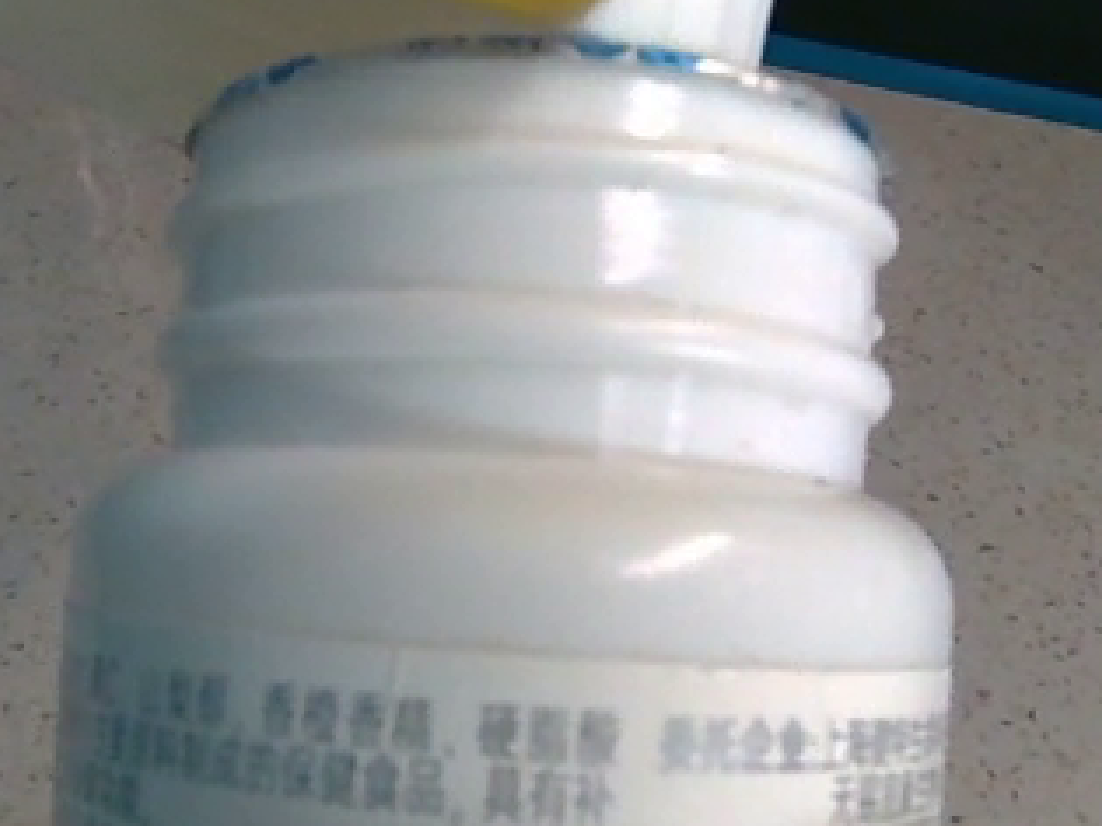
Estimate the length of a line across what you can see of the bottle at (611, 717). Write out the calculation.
Real span ~ 3.8 cm
Opposite edges: (66, 683), (942, 738)
Span in pixels = sqrt((942 - 66)**2 + (738 - 683)**2) = 878 px
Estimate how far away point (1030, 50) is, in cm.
61.0
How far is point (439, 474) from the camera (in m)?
0.052
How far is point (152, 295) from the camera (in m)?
0.461
